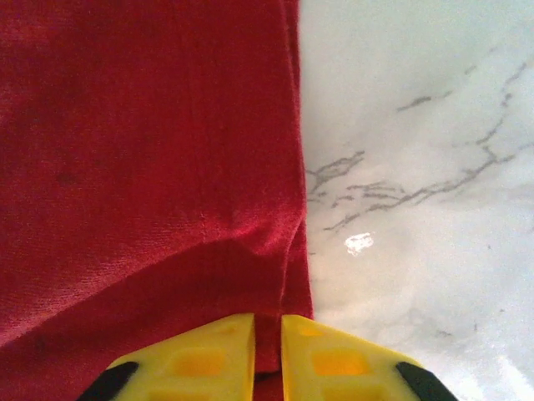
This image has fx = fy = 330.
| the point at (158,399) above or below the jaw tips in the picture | below |
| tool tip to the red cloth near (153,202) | 4.8cm |
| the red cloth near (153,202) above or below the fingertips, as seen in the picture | above |
